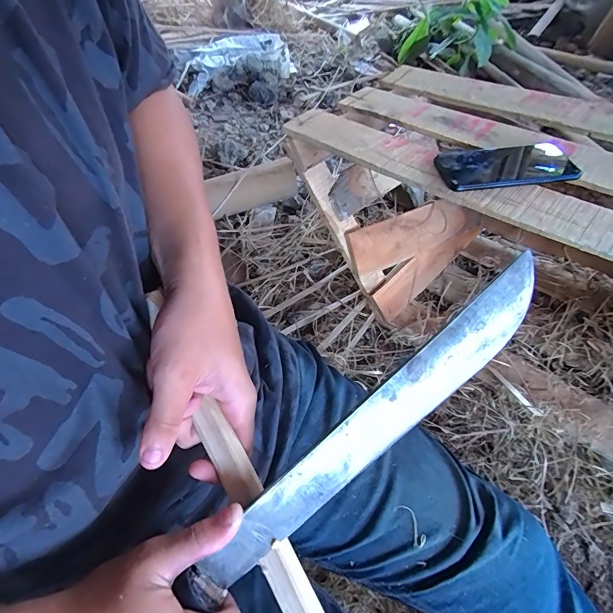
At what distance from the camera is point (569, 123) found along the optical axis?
1.685 ft

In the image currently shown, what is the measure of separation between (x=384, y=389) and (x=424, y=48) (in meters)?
1.607

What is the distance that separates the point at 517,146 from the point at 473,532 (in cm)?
45.0

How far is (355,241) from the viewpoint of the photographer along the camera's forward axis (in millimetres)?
615

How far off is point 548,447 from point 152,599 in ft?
1.868

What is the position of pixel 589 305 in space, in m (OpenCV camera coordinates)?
(0.489, -0.001, 0.638)

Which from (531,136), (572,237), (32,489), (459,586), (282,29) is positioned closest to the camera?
(32,489)

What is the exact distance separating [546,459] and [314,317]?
1.385 feet

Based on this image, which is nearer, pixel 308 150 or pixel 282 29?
pixel 308 150

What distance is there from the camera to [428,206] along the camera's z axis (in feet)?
2.214

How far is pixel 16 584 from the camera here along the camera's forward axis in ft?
0.679

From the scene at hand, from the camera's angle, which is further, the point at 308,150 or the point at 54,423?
the point at 308,150

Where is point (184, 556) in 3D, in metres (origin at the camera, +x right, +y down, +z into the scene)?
(-0.067, 0.137, 0.202)

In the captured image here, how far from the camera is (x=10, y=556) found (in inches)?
7.93

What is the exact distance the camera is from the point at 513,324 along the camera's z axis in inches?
9.08

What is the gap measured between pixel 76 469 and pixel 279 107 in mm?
1274

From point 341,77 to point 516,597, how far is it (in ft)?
4.856

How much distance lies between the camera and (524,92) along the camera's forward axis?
572 millimetres

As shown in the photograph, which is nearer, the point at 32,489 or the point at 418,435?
the point at 32,489

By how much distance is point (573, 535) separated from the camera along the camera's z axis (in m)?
0.513

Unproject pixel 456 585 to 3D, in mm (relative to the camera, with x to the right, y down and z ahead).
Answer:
(134, 249, 330)

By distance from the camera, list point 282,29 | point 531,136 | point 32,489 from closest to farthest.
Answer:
point 32,489 < point 531,136 < point 282,29

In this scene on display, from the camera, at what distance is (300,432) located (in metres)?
0.358
